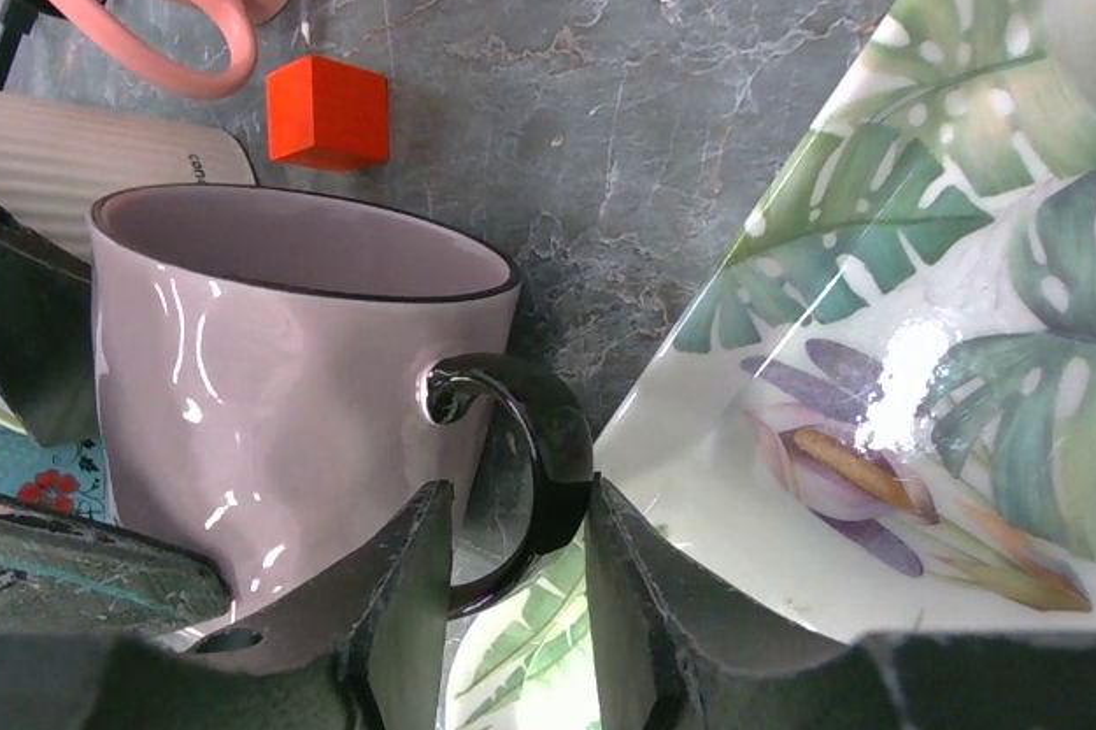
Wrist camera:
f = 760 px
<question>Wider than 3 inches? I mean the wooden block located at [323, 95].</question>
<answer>no</answer>
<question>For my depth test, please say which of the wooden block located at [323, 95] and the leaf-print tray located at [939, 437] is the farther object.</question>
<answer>The wooden block is further away.</answer>
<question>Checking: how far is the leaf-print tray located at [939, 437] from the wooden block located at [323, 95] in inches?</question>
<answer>Just about 6.9 inches.</answer>
